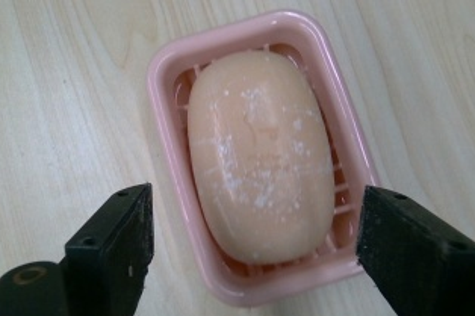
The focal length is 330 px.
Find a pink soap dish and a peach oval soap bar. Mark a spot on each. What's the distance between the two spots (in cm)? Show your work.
Pink soap dish: at (164, 83), depth: about 14.2 cm
Peach oval soap bar: at (256, 154), depth: about 12.7 cm
Gap in the image plane: about 5.0 cm
Depth gap = 14.2 - 12.7 = 1.5 cm
Total distance = sqrt(gap in the image plane^2 + depth gap^2) = sqrt(5.0^2 + 1.5^2) = 5.2 cm
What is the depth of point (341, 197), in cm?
15.1
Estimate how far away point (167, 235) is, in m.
0.17
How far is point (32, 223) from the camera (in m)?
0.17
